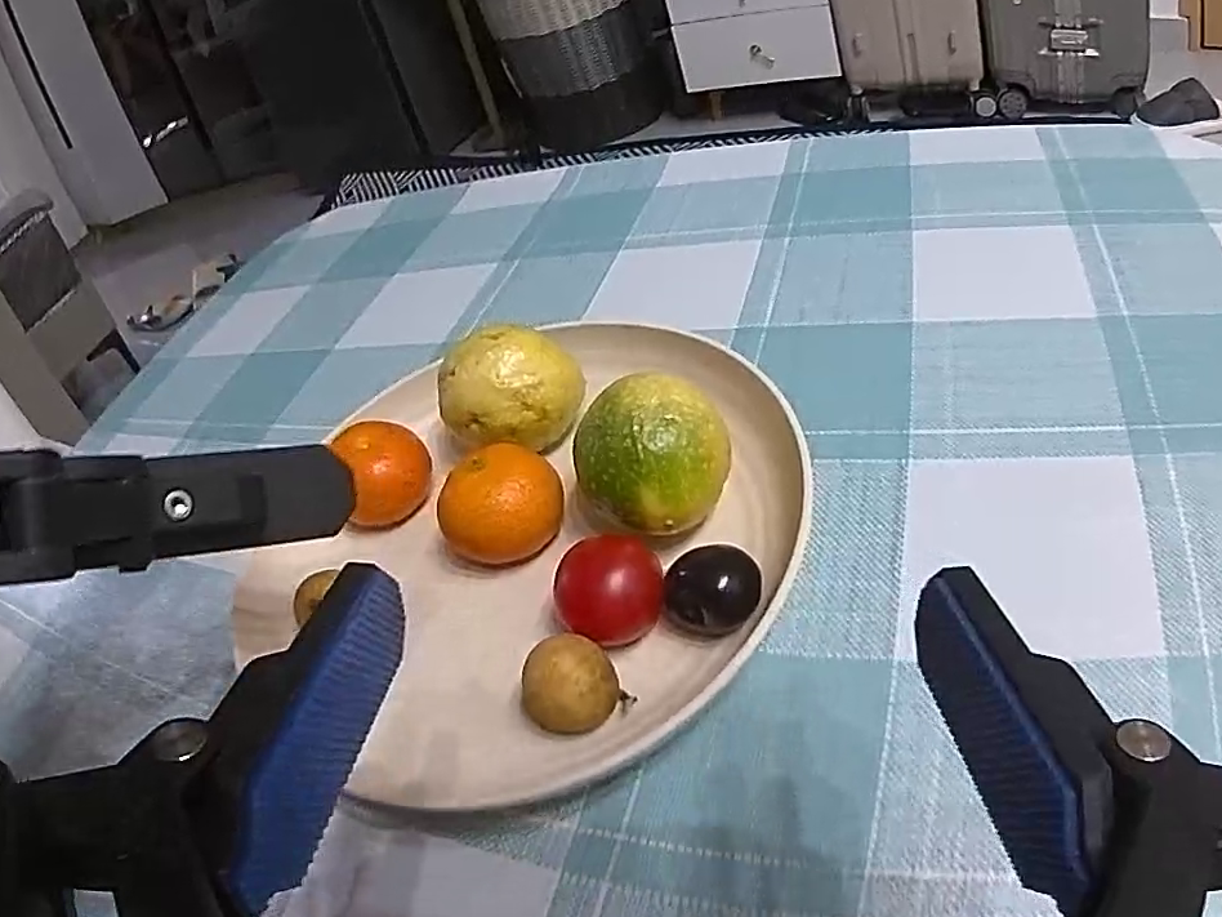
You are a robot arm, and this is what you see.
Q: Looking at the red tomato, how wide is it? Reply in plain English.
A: Maybe 30 mm.
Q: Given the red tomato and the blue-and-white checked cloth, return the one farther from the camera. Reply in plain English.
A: The blue-and-white checked cloth is deeper.
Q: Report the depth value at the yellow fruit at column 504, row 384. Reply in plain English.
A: About 267 mm.
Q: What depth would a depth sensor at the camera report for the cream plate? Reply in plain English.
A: Somewhere near 205 mm.
